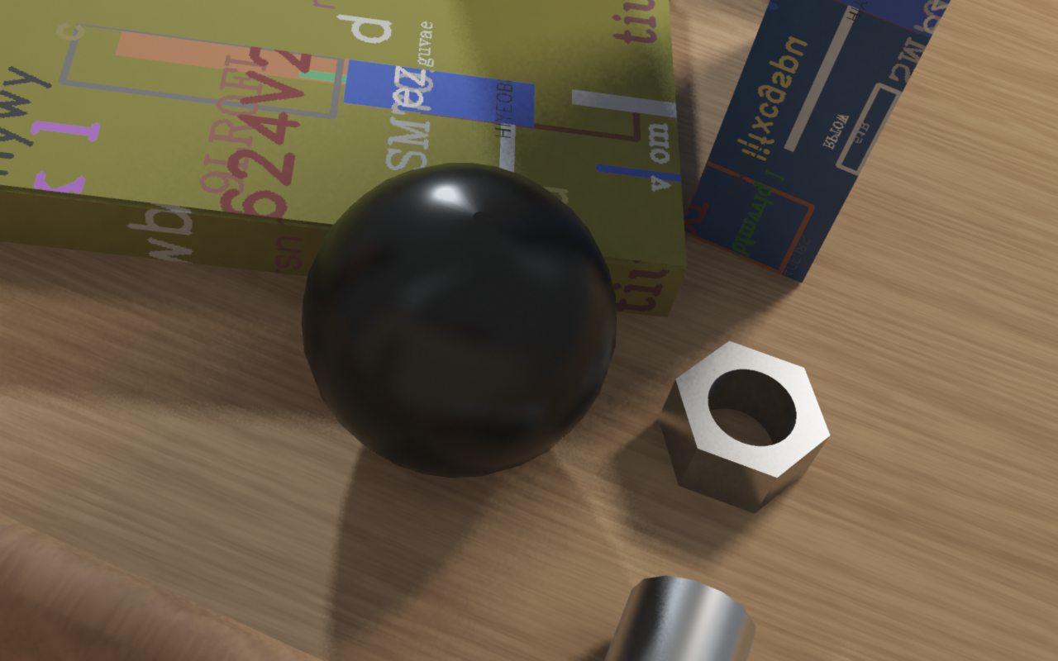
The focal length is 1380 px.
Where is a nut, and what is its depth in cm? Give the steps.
Location: (753, 396)
Edge pixels: (666, 399), (817, 455)
Apparent size = sqrt((817 - 666)^2 + (455 - 399)^2) = 161 px
Real size: about 3.6 cm
Depth = focal length * real size / apparent size = 1380 * 3.6 / 161 = 30.9 cm
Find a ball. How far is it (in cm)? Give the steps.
Location: (459, 320)
Edge pixels: (302, 320), (616, 320)
Apparent size = 616 - 302 = 314 px
Real size: about 6.4 cm
Depth = focal length * real size / apparent size = 1380 * 6.4 / 314 = 28.1 cm
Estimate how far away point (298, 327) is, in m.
0.326
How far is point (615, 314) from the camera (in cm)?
28.6
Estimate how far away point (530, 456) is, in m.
0.284
